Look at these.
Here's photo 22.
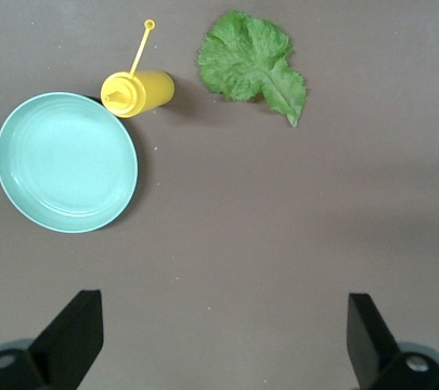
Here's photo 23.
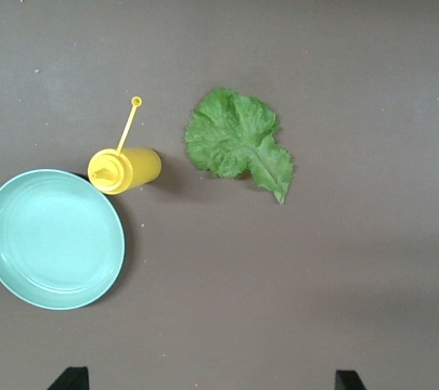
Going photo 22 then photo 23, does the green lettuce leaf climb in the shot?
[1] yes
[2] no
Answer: 2
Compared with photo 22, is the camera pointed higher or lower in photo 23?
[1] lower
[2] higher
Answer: 2
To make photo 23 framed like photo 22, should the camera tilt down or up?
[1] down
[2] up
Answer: 1
